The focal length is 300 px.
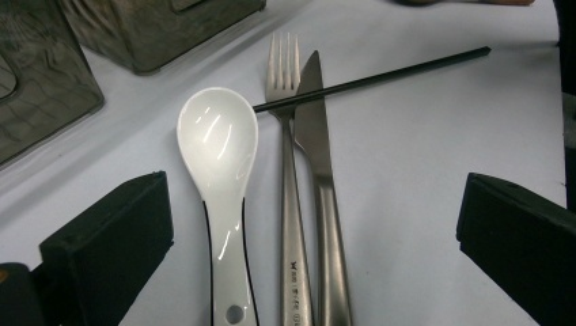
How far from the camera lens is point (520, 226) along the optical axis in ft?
0.208

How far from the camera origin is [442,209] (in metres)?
0.156

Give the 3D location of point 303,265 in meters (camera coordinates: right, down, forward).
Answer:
(0.007, 0.044, 0.127)

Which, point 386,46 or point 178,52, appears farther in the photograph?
point 386,46

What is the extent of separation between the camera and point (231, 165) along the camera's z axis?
5.80 inches

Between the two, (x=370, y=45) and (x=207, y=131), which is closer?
(x=207, y=131)

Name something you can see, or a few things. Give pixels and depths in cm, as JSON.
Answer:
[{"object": "black chopstick", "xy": [381, 76], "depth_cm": 21.7}]

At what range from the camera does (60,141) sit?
16.1 cm

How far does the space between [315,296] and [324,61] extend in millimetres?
177

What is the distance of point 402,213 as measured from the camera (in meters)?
0.152

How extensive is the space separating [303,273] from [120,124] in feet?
0.444

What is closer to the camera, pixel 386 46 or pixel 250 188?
pixel 250 188

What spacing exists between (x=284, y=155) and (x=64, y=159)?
0.116 meters

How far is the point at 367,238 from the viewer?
0.141 m

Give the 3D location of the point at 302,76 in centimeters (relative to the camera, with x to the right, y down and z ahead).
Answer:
(1.0, -6.1, 20.7)

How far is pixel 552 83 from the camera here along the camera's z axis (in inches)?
9.66

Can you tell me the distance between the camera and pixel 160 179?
8.2 cm

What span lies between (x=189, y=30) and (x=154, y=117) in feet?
0.252
